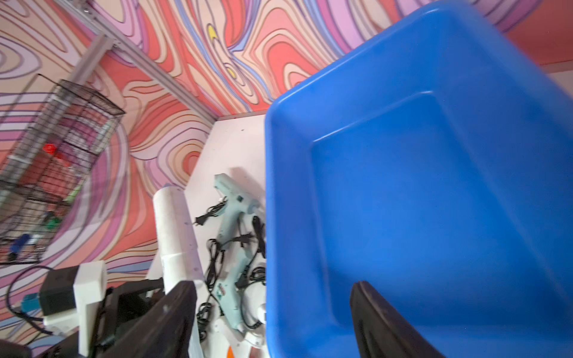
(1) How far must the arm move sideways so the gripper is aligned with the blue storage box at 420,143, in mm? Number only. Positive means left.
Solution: -236
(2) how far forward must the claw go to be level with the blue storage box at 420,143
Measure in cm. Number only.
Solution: 26.0
